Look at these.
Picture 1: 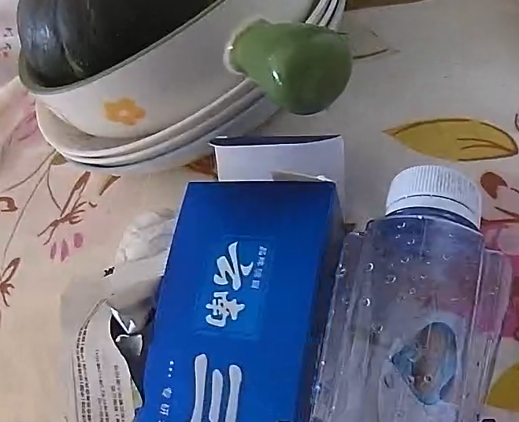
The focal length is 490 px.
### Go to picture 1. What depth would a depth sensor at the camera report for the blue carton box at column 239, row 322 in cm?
14.3

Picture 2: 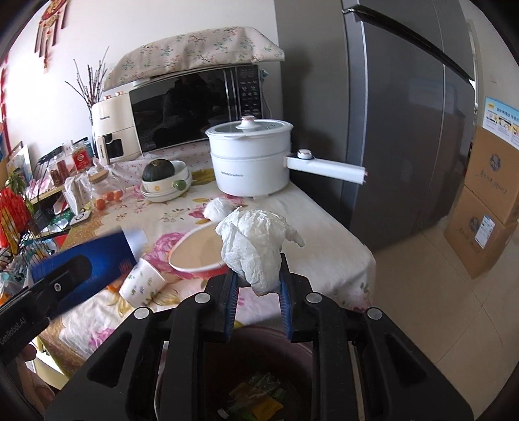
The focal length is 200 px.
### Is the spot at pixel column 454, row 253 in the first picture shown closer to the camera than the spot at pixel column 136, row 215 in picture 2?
Yes

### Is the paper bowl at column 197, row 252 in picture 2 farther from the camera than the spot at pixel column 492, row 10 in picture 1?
Yes

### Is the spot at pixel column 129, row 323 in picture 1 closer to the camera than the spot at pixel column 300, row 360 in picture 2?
Yes

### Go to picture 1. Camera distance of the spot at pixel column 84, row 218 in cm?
26.1

